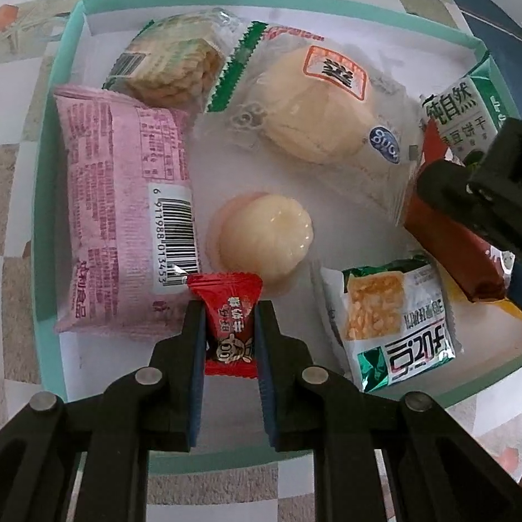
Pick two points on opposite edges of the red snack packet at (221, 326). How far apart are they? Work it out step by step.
Actual span ≈ 3.6 cm
Edges: (218, 374), (225, 273)
Span in the image = √((225 − 218)² + (374 − 273)²) = 101 px
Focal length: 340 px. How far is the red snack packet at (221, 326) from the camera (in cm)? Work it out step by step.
Distance from the camera = focal length × actual span / span in the image = 340 × 3.6 / 101 = 12.1 cm
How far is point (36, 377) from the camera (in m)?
0.131
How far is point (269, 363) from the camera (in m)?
0.086
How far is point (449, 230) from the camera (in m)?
0.118
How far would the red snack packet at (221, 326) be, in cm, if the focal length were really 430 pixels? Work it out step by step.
Distance from the camera = focal length × actual span / span in the image = 430 × 3.6 / 101 = 15.3 cm
